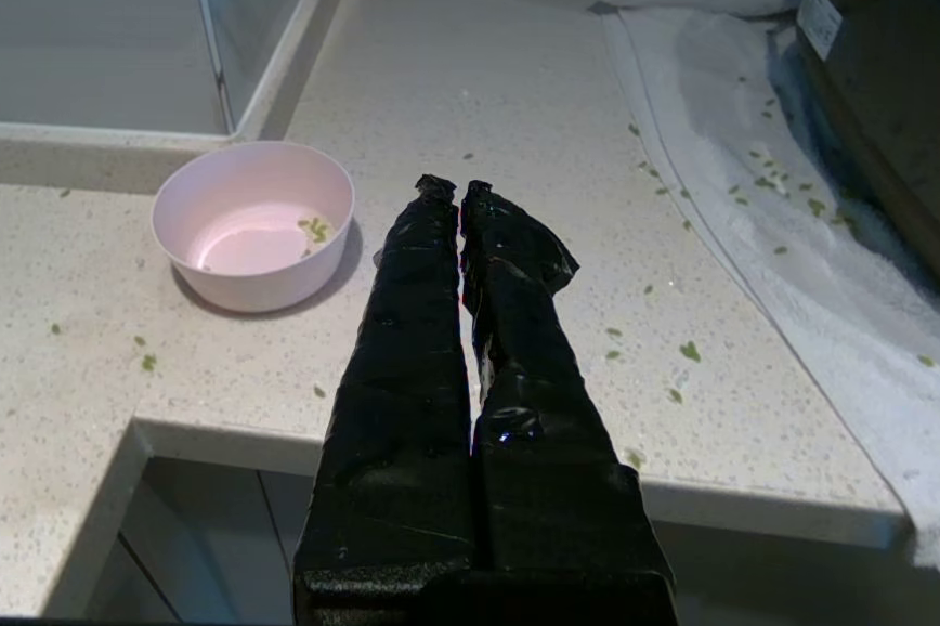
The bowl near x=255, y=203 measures 0.116 metres across.
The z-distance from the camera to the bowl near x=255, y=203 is 0.462 metres.
